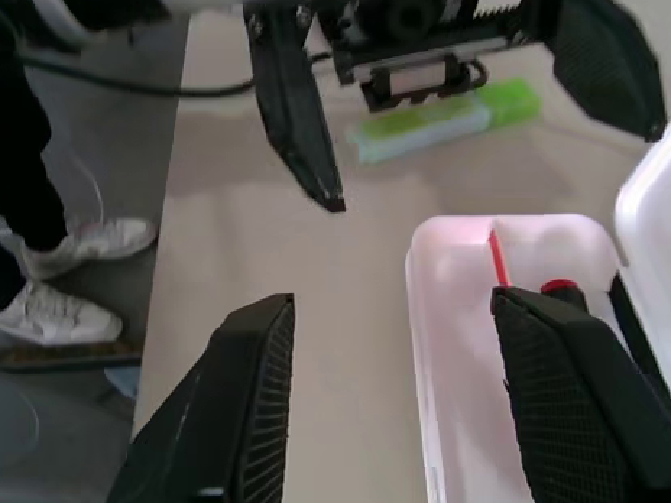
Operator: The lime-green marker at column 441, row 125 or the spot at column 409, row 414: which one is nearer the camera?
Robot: The spot at column 409, row 414.
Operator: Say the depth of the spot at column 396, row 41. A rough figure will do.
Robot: 193 mm.
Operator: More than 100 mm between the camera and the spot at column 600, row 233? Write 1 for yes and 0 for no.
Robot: 1
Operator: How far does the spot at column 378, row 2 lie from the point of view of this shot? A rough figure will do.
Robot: 182 mm.
